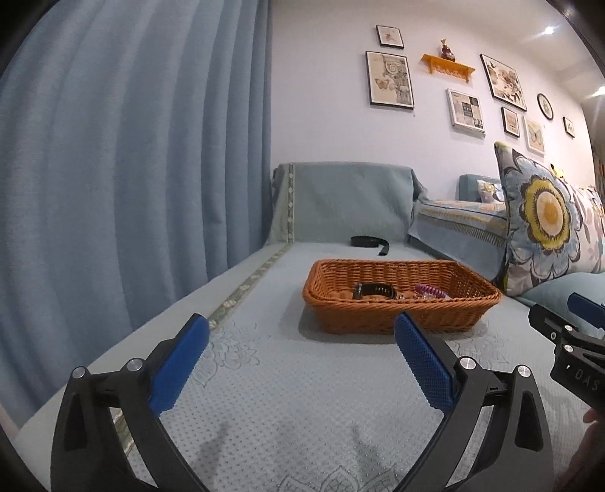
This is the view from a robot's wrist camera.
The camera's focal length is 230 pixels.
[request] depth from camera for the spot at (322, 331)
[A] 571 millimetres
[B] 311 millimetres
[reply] B
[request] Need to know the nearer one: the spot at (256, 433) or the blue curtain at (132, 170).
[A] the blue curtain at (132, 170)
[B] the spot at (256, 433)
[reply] B
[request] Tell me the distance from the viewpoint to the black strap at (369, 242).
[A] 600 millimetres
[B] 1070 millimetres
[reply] B
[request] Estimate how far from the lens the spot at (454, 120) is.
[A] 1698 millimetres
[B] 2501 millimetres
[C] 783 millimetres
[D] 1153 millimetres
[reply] D
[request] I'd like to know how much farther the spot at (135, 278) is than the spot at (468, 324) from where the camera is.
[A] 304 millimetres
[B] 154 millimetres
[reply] B
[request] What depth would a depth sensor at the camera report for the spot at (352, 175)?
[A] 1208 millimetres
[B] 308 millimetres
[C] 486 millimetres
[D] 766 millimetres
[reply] A
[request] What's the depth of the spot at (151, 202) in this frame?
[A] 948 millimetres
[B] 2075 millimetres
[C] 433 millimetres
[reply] C
